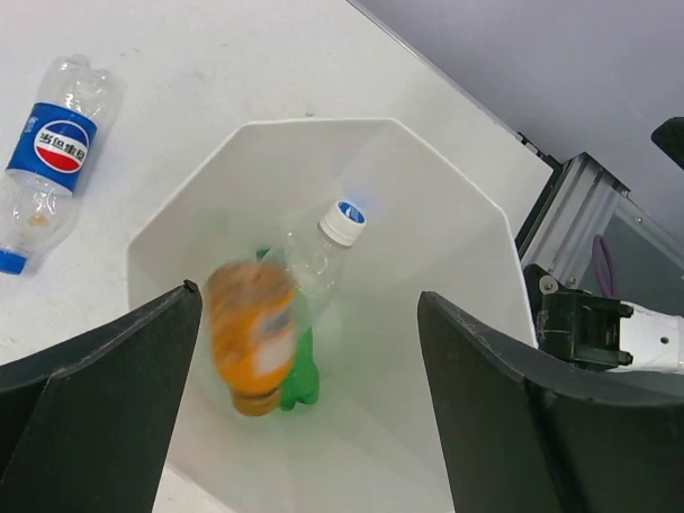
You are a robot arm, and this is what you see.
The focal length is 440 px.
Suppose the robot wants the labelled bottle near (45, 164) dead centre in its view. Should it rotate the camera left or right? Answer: Left.
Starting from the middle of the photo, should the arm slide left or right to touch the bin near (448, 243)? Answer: Right.
